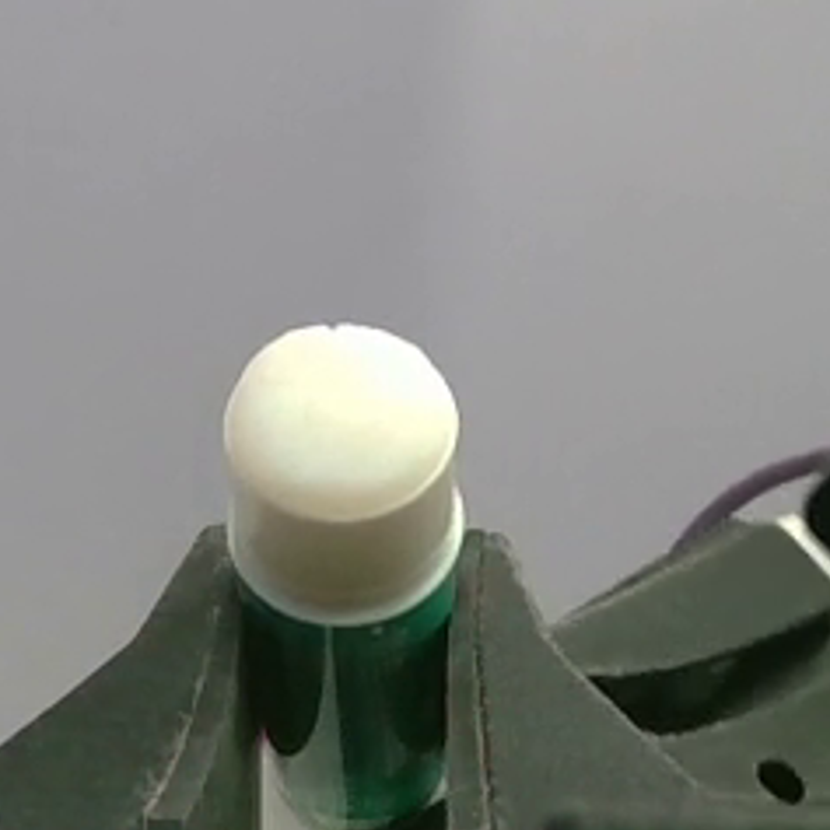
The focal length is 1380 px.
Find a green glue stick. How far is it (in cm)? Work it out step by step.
Location: (341, 415)
Edge pixels: (244, 586), (454, 578)
Size in pixels = sqrt((454 - 244)**2 + (586 - 578)**2) = 210 px
Physical size ~ 1.7 cm
Distance from the camera = focal length * physical size / size in pixels = 1380 * 1.7 / 210 = 11.2 cm
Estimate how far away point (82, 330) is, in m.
0.86
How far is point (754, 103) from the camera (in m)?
0.82
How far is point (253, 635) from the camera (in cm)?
10.9
